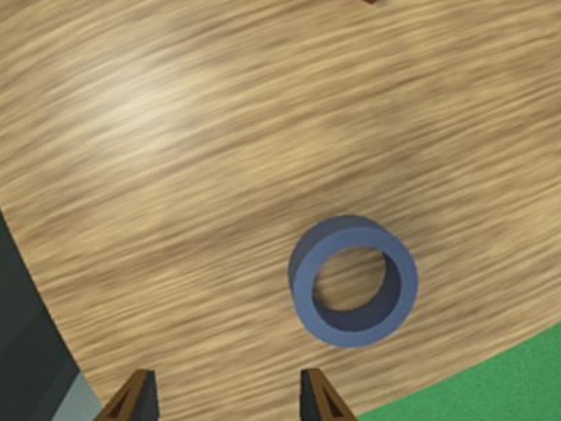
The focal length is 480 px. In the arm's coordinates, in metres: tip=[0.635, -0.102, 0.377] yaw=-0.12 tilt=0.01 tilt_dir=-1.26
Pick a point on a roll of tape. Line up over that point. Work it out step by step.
Roll of tape: at (373, 311)
Where the gripper would land: (237, 192)
Error right in the image ≈ 0.119 m
Error up in the image ≈ -0.103 m
Image right, in the arm's axes = (cos(yaw), sin(yaw)) = (cos(-0.12), sin(-0.12)) = (0.993, -0.120)
Image up, in the arm's axes = (-sin(yaw), cos(yaw)) = (0.120, 0.993)
Move = error right × image right + error up × image up = 0.119 × (0.993, -0.120) + (-0.103) × (0.120, 0.993) = (0.106, -0.117) m
Goal = tip + move = (0.635, -0.102) + (0.106, -0.117) = (0.741, -0.219) m
Length of the move = √(0.106² + (-0.117)²) = 0.158 m
Lined up already (within 0.02 m)? 0.158 ≥ 0.02, so no
